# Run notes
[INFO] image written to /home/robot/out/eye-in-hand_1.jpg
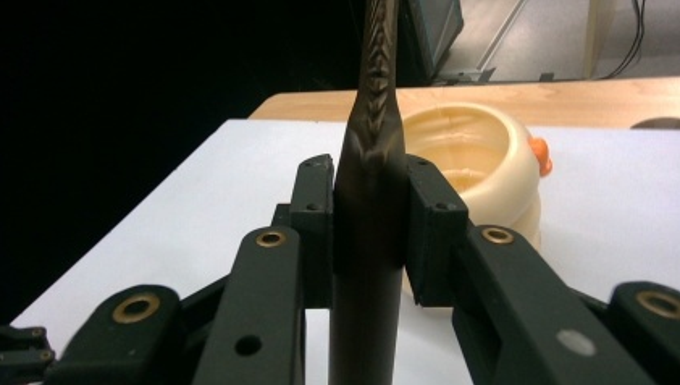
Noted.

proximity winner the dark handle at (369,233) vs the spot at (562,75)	the dark handle at (369,233)
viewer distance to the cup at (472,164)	24 cm
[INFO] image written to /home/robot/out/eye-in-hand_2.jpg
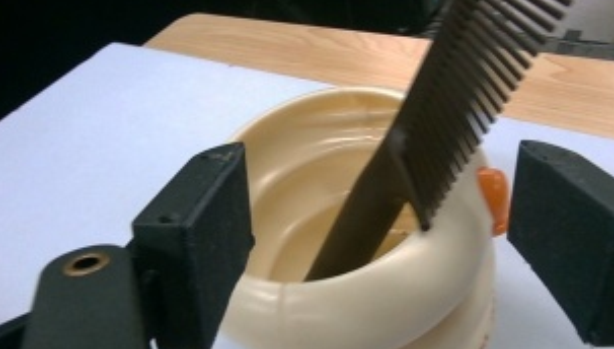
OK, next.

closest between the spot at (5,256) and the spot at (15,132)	the spot at (5,256)
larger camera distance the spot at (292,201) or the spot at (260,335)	the spot at (292,201)
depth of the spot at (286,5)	139 cm
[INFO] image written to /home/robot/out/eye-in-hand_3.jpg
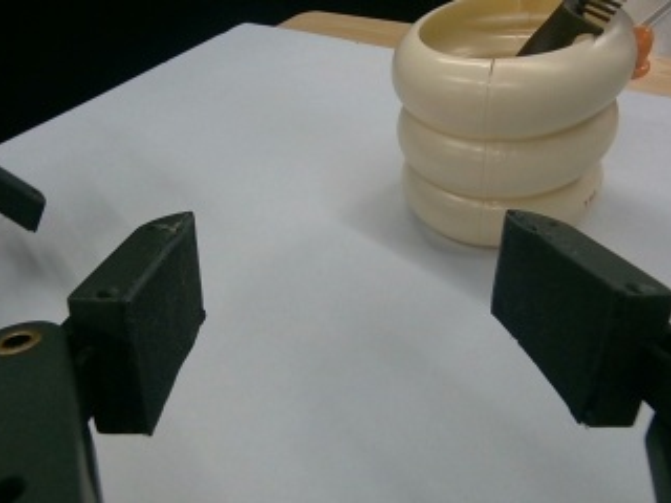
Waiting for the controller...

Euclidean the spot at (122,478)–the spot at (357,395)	11 cm
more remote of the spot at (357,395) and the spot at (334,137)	the spot at (334,137)
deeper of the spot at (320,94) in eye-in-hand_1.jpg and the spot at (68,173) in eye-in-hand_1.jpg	the spot at (68,173) in eye-in-hand_1.jpg
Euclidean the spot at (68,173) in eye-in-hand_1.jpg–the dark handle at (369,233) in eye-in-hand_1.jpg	106 cm
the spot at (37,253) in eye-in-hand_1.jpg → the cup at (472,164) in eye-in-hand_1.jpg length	104 cm
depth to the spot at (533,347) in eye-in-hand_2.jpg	17 cm
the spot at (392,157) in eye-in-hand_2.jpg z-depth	13 cm
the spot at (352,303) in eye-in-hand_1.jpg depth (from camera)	10 cm
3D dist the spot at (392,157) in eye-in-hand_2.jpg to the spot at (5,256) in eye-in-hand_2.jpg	30 cm
